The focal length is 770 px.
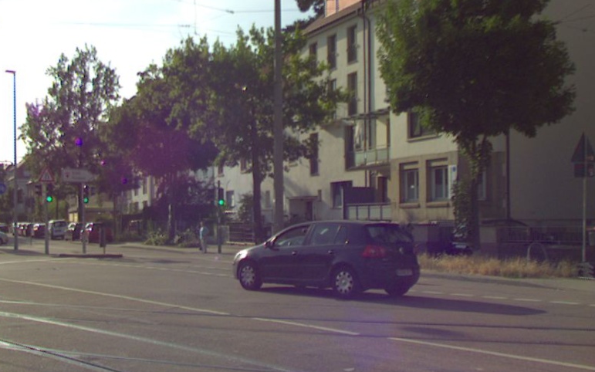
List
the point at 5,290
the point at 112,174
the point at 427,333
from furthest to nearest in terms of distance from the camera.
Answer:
the point at 112,174, the point at 5,290, the point at 427,333

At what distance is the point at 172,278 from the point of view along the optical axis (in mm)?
18229

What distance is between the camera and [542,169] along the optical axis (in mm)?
36074

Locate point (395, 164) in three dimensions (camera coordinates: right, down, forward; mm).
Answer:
(4490, -961, 38033)

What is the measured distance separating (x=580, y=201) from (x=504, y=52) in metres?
18.4

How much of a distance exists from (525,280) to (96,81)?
53.3 m

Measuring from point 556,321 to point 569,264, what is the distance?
9.69 metres

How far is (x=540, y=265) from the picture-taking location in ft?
67.5

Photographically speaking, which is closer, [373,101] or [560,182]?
[560,182]

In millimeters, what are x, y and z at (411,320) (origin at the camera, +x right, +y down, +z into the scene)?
(1508, 1791, 10869)

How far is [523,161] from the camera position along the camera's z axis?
35567 millimetres

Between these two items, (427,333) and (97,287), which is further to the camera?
(97,287)

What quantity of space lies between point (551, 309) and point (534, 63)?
9.73 metres

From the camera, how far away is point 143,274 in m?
19.3

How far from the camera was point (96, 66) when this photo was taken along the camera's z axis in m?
69.9

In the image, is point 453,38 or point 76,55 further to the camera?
point 76,55

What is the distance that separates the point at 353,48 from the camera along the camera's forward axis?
45.4 m

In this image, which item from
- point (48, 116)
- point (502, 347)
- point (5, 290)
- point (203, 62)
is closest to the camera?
point (502, 347)

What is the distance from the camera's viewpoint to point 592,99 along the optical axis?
37.5m

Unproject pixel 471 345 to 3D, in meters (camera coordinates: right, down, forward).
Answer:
(1.87, 1.72, 8.94)

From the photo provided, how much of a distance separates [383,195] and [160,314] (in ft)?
106

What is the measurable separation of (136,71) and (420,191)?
65.7 feet

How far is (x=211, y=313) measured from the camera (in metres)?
11.7
